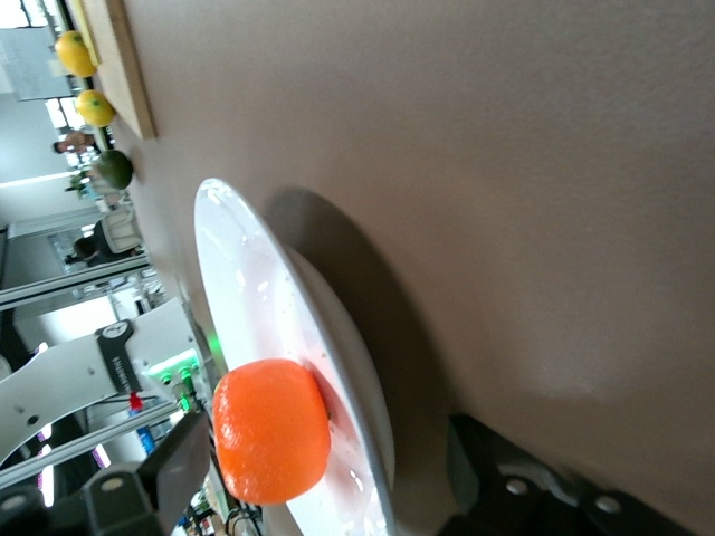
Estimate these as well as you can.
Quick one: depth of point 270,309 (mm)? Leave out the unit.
264
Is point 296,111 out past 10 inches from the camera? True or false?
False.
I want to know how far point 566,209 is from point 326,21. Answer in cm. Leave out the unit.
10
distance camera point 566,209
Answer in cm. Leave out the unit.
9
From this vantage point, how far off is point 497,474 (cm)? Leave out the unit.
11
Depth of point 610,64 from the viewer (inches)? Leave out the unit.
3
